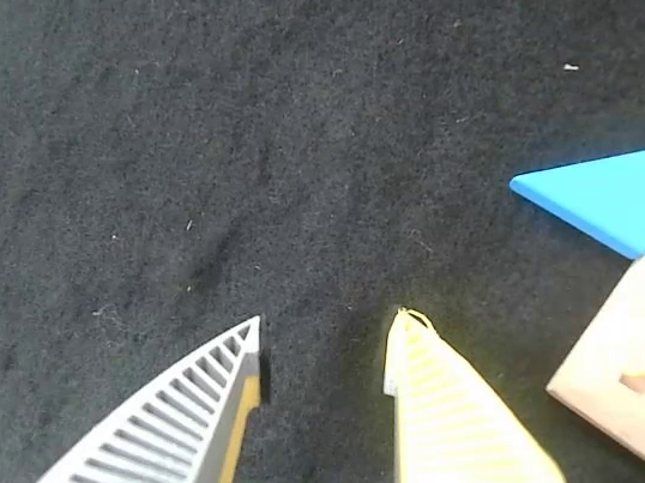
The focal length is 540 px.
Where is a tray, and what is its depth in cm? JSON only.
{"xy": [626, 363], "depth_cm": 12.0}
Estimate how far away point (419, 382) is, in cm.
10.7
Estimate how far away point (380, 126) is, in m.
0.152
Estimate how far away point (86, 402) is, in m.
0.156
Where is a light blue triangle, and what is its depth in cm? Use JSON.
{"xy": [626, 195], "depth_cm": 12.4}
